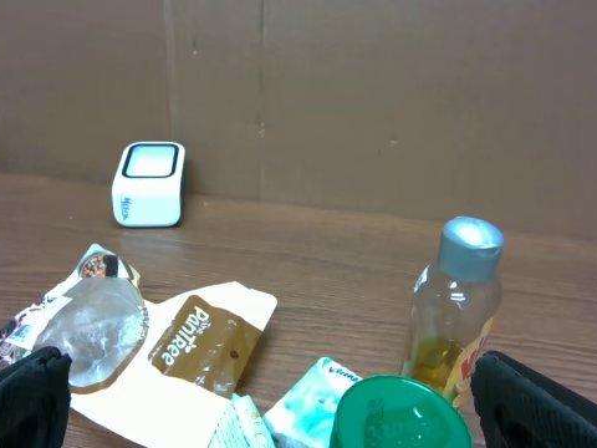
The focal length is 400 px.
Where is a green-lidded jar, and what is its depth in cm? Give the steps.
Pixel: (399, 412)
Edges: (336, 411), (457, 411)
Size in the image = 457 - 336 = 121 px
True size ~ 6.1 cm
Distance = focal length * true size / size in the image = 400 * 6.1 / 121 = 20.2 cm
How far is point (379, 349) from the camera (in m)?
0.357
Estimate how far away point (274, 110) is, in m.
0.593
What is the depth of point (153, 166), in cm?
56.5
